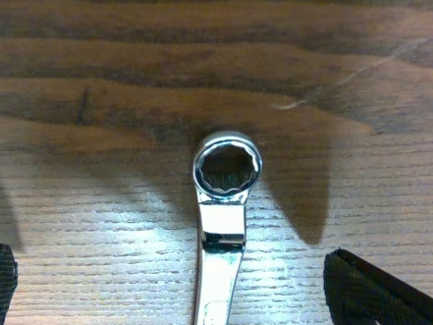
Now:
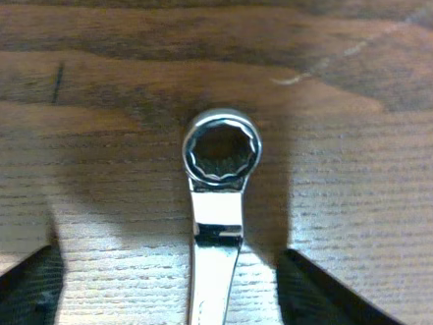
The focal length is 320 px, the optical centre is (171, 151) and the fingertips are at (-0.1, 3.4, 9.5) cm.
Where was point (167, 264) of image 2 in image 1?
[175, 269]
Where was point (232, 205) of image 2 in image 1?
[235, 216]
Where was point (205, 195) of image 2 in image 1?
[212, 207]
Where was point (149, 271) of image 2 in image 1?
[158, 275]
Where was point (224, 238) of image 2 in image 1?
[225, 245]
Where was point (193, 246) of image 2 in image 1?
[201, 253]
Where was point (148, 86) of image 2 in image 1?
[162, 110]
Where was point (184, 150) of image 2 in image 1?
[193, 166]
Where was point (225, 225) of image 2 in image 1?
[229, 234]
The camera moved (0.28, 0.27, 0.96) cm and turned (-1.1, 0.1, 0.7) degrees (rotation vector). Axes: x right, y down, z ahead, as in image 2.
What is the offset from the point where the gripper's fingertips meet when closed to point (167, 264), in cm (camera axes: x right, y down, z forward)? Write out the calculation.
Match in image 1: (175, 269)
Lens distortion: small
With the camera's turn undone = (175, 269) rotated by (1.1, -0.1, -0.7) degrees = (176, 262)
Disparity in x = 176 − 167 = 9 px, too small to triangulate
Depth by eye ≈ 9.9 cm
Right of the camera = (x − centre x) × depth ÷ focal length = (167 − 171) × 9.9 ÷ 320 = -0.1 cm
Down from the camera = (y − centre y) × depth ÷ focal length = (264 − 151) × 9.9 ÷ 320 = 3.5 cm
From the fingertips = (right, down, depth) − fingertips = (-0.1, 3.5, 9.9) − (-0.1, 3.4, 9.5) = (0.0, 0.1, 0.4) cm
Between the fingers? yes
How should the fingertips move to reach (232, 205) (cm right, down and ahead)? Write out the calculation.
Match in image 1: (235, 216)
Lens distortion: small
With the camera's turn undone = (235, 216) rotated by (1.1, -0.1, -0.7) degrees = (235, 209)
Disparity in y = 209 − 205 = 4 px, too small to triangulate
Depth by eye ≈ 7.9 cm
Right of the camera = (x − centre x) × depth ÷ focal length = (232 − 171) × 7.9 ÷ 320 = 1.5 cm
Down from the camera = (y − centre y) × depth ÷ focal length = (205 − 151) × 7.9 ÷ 320 = 1.3 cm
From the fingertips = (right, down, depth) − fingertips = (1.5, 1.3, 7.9) − (-0.1, 3.4, 9.5) = (1.6, -2.1, -1.6) cm
Between the fingers? no
